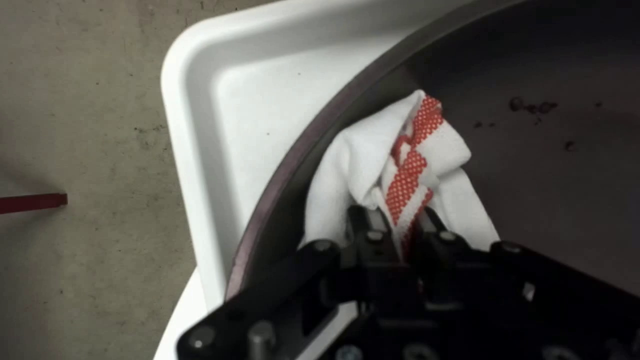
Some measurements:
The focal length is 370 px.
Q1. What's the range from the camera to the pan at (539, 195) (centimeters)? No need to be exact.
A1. 18 cm

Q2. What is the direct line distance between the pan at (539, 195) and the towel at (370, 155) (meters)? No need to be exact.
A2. 0.10 m

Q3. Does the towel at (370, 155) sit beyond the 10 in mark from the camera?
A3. no

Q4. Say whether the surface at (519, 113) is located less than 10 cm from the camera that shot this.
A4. no

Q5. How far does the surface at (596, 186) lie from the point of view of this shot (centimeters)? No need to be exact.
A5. 18 cm

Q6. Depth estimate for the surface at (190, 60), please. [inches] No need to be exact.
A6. 7 in

